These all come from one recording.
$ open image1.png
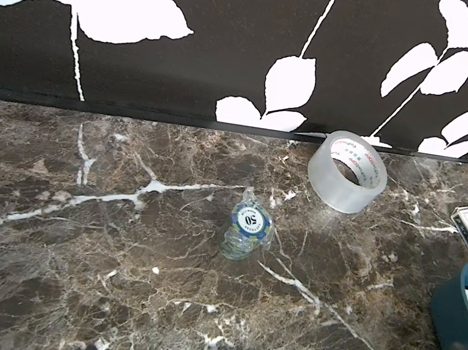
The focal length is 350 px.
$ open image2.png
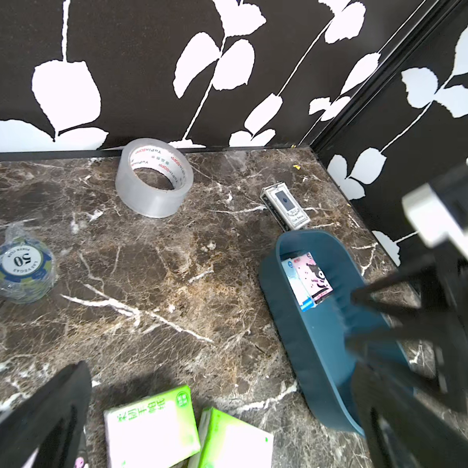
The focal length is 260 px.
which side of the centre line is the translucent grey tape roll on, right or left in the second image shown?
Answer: left
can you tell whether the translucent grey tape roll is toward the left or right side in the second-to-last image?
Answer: right
